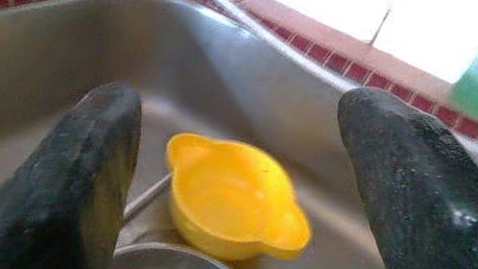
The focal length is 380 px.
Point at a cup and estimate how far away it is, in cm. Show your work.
Position in the image: (238, 195)
Endpoints: (170, 199), (295, 192)
Size in the image = sqrt((295 - 170)^2 + (199 - 192)^2) = 125 px
True size ≈ 11.3 cm
Distance = focal length * true size / size in the image = 380 * 11.3 / 125 = 34.4 cm
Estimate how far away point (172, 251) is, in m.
0.294
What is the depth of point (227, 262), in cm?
31.2
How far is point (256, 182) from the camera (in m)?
0.368
